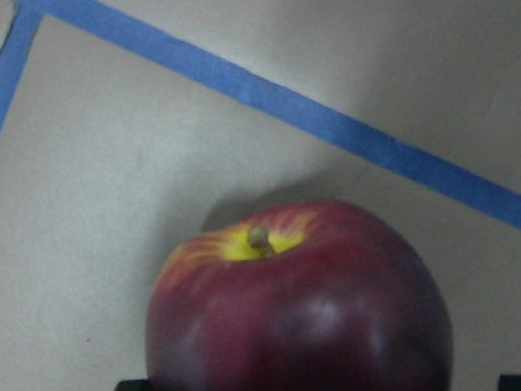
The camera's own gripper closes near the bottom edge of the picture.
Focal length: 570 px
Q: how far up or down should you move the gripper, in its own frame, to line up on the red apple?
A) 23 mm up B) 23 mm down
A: A
